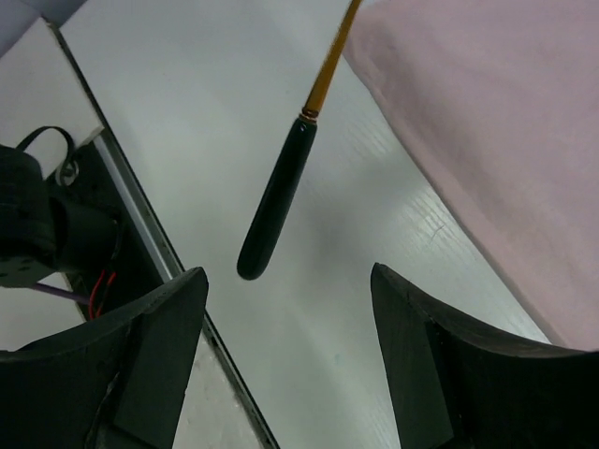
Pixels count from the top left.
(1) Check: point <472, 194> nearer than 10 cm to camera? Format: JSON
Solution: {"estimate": false}
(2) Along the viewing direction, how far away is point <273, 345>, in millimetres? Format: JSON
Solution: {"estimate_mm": 283}
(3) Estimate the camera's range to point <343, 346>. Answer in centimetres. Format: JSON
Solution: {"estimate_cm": 26.6}
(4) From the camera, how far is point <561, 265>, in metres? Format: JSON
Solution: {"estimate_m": 0.226}
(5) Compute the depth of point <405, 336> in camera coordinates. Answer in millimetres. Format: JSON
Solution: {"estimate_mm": 101}
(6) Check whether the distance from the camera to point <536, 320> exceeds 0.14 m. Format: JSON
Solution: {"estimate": true}
